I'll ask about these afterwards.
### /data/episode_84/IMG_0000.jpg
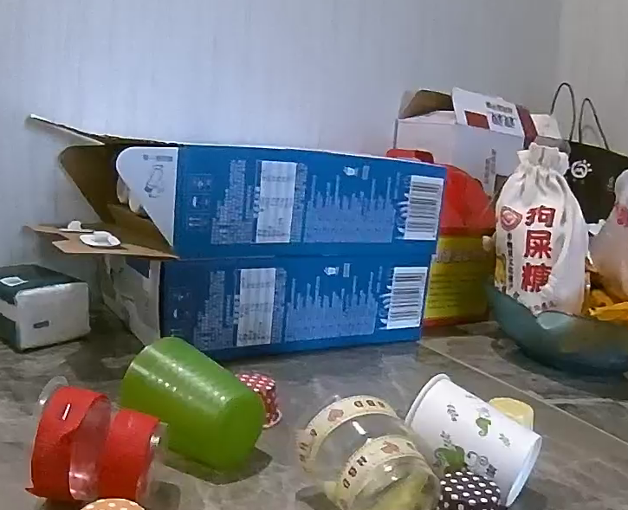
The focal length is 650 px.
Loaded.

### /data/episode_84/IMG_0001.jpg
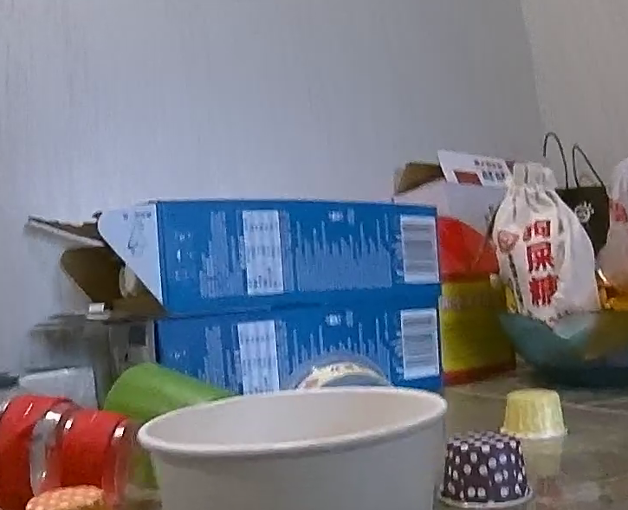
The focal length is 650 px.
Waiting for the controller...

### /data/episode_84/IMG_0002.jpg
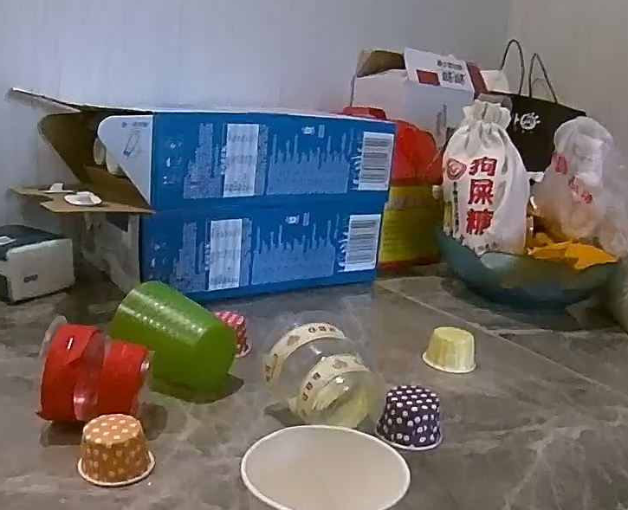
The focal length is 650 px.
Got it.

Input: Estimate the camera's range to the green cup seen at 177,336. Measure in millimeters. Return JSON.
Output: {"estimate_mm": 462}
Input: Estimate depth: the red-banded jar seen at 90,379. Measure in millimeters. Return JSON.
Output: {"estimate_mm": 391}
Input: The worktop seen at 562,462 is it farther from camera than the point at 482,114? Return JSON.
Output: {"estimate": false}
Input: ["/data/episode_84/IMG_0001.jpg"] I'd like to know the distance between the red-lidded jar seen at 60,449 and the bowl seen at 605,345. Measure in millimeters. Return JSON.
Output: {"estimate_mm": 484}
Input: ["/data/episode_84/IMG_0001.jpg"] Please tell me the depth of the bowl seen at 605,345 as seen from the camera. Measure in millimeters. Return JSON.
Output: {"estimate_mm": 562}
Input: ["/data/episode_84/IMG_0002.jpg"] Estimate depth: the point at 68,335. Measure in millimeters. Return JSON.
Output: {"estimate_mm": 401}
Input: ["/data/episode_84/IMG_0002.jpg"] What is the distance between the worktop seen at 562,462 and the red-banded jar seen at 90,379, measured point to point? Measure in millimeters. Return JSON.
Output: {"estimate_mm": 325}
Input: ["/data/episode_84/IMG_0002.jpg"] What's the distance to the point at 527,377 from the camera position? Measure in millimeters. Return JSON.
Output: {"estimate_mm": 551}
